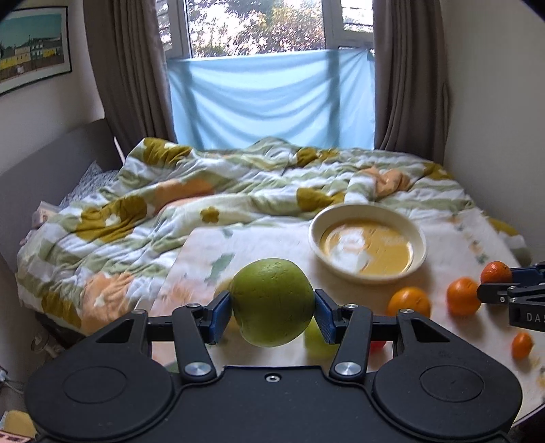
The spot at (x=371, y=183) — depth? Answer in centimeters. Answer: 86.1 cm
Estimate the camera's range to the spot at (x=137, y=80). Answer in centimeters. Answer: 111.1 cm
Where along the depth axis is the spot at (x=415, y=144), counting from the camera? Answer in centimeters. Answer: 129.1 cm
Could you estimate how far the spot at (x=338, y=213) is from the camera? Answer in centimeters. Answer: 45.1 cm
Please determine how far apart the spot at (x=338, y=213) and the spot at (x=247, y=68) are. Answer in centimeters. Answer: 129.1 cm
